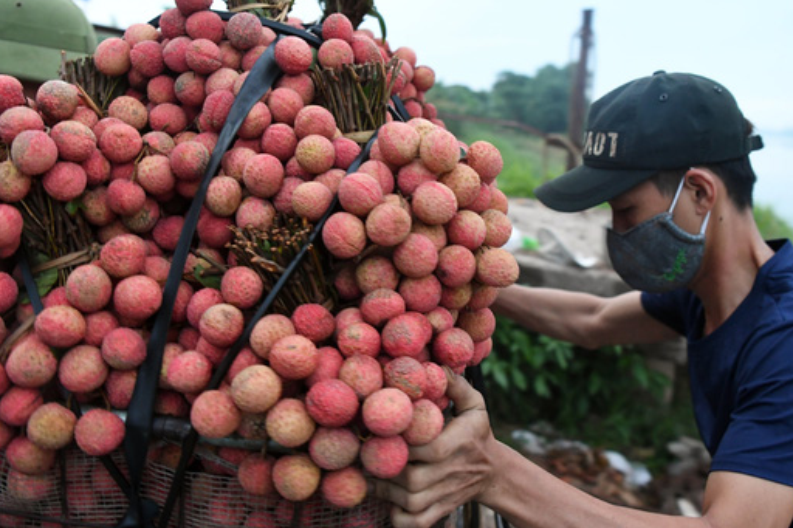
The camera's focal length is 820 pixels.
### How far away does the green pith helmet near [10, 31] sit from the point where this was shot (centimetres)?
117.9 cm, roughly.

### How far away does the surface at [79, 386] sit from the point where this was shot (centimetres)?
63.7 cm, roughly.

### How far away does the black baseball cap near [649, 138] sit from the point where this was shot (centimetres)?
95.4 cm, roughly.

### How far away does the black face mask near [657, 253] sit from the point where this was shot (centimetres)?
96.9 cm, roughly.

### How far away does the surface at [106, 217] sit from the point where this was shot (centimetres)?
68.8 cm, roughly.

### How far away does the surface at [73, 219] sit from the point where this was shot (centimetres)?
68.7 cm, roughly.

